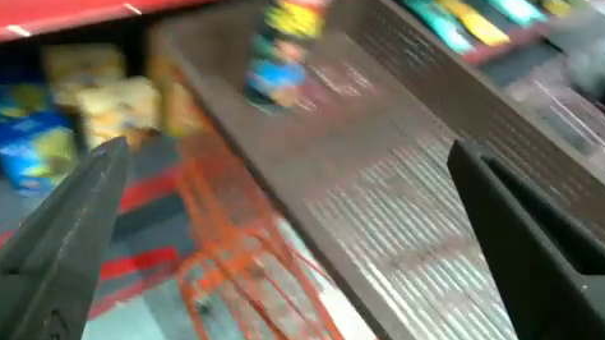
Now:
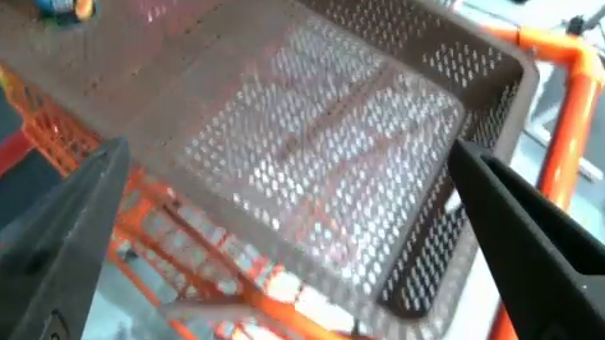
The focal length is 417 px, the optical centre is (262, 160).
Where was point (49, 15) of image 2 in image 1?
[249, 92]
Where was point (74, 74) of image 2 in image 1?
[258, 142]
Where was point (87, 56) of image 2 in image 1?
[271, 129]
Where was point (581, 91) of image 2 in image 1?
out of view
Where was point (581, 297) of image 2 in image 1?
on the gripper
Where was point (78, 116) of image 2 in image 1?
[276, 186]
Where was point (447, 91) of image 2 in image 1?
hidden
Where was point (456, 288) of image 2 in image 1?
out of view
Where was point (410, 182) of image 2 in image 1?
hidden
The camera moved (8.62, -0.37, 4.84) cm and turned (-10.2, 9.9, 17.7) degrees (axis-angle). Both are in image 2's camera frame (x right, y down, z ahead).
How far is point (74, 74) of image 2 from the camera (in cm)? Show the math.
In image 1: (258, 142)
Lens distortion: small
With the camera's turn undone = (258, 142) rotated by (10.2, -9.9, -17.7) degrees = (168, 80)
Shift in x = 168 - 74 = 94 px
Pixels from centre = 168 - 262 = -94 px
Depth = (focal length * move right - pixels from centre * move ahead) / shift = (417 * 8.62 - (-94) * 4.84) / 94 = (3594.54 - (-454.96)) / 94 = 4049.5 / 94 = 43.1 cm
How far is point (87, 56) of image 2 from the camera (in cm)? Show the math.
In image 1: (271, 129)
Lens distortion: small
With the camera's turn undone = (271, 129) rotated by (10.2, -9.9, -17.7) degrees = (176, 63)
Shift in x = 176 - 87 = 89 px
Pixels from centre = 176 - 262 = -86 px
Depth = (focal length * move right - pixels from centre * move ahead) / shift = (417 * 8.62 - (-86) * 4.84) / 89 = (3594.54 - (-416.24)) / 89 = 4010.78 / 89 = 45.1 cm
